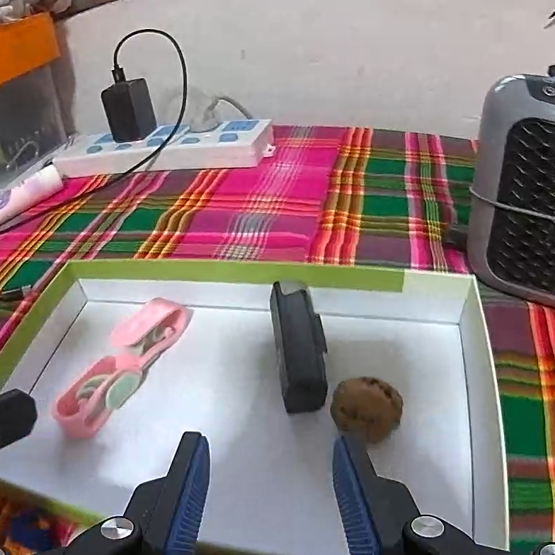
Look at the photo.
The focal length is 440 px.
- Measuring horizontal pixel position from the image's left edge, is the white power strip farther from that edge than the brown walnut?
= no
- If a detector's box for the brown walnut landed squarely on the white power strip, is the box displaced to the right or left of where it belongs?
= left
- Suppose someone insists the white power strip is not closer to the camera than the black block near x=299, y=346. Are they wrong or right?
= right
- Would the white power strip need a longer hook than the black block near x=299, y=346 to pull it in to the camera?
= yes
